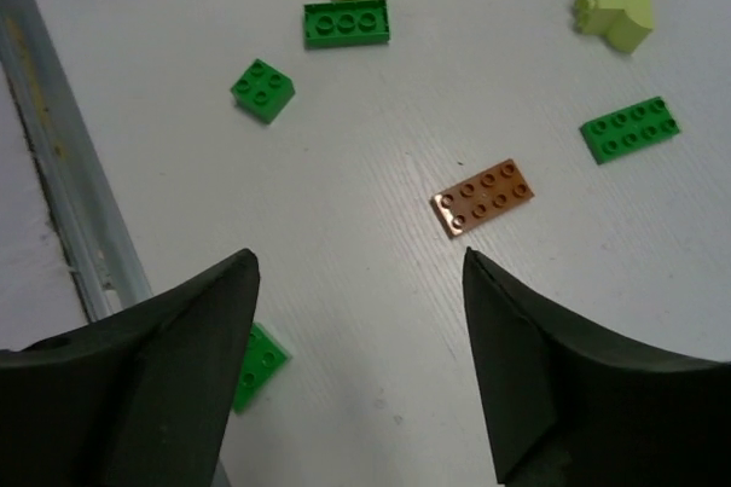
[INFO] fingertips to the orange lego near (x=495, y=190): 8 inches.
[INFO] range to the dark green brick near (x=633, y=128) from gripper tips: 11 inches.
